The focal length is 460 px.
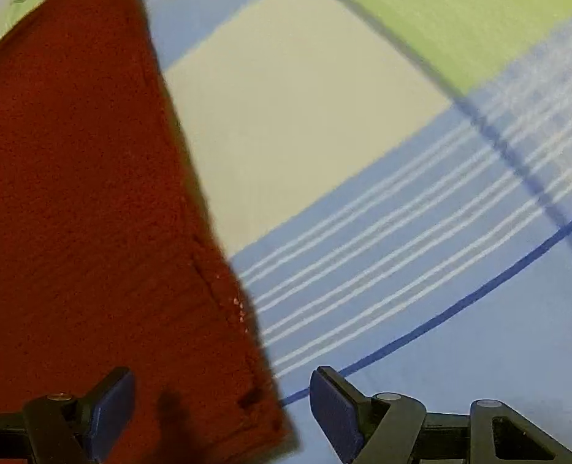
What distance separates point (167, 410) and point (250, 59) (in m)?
0.19

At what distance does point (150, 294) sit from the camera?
206 millimetres

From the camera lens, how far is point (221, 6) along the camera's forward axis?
0.896ft

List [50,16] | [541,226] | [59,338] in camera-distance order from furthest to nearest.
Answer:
[50,16] > [59,338] > [541,226]

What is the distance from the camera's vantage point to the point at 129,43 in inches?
10.66

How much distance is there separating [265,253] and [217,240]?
27 millimetres

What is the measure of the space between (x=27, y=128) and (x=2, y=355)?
0.16 metres

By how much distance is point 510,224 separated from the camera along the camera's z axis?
165 mm

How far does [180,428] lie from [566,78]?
0.22m

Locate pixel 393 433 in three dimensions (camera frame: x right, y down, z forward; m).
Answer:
(0.021, 0.037, 0.080)

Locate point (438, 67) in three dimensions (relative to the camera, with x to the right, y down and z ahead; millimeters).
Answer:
(71, -75, 195)

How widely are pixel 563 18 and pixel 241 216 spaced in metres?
0.19

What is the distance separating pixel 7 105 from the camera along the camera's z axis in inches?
12.28

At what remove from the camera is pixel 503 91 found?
0.586ft

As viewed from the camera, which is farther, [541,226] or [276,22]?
[276,22]

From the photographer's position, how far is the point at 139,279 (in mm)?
211

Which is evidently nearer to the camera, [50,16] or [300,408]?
[300,408]

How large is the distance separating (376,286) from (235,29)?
0.18 meters

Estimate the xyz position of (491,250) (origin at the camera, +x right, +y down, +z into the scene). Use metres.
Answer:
(0.079, 0.006, 0.166)

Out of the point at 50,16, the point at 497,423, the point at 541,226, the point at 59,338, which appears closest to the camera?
the point at 497,423

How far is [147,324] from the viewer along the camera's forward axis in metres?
0.20

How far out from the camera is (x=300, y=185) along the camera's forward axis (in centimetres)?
21.2

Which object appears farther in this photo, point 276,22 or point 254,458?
point 276,22
